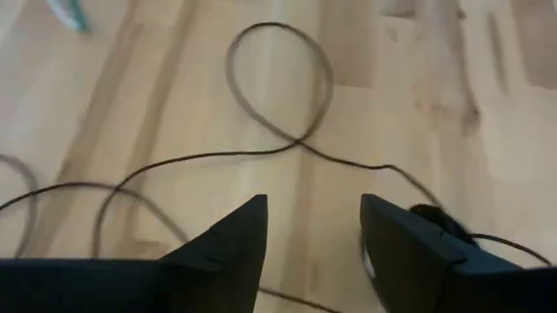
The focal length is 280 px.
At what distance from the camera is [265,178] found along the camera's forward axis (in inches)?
7.78

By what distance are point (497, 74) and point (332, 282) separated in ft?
0.733

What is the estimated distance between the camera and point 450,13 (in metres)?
0.261

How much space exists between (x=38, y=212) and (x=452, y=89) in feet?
1.043

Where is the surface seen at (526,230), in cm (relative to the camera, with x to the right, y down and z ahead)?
(17.3, 5.0, 19.5)

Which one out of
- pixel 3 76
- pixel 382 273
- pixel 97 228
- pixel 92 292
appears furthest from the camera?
pixel 3 76

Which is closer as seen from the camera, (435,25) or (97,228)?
(97,228)

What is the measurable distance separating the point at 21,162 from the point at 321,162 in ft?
0.684

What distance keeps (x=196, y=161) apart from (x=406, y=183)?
15.1 cm

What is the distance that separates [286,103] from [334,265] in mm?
122

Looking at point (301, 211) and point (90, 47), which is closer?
point (301, 211)

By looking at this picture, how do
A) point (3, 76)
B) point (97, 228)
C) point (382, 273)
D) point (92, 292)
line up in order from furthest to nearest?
point (3, 76) > point (97, 228) > point (382, 273) > point (92, 292)

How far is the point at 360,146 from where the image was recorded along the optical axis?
0.690ft

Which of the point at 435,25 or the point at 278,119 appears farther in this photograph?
the point at 435,25

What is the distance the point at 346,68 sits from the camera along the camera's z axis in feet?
0.769

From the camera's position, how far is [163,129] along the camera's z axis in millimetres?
206

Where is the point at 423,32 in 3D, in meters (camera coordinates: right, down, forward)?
(0.128, -0.114, 0.251)

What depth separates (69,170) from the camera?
191mm

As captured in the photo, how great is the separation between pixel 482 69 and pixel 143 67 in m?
0.284

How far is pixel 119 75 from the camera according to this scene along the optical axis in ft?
0.720

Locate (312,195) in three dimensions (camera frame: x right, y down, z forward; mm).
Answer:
(21, 25, 196)

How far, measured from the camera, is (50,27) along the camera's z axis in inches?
9.12

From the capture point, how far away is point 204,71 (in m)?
0.225
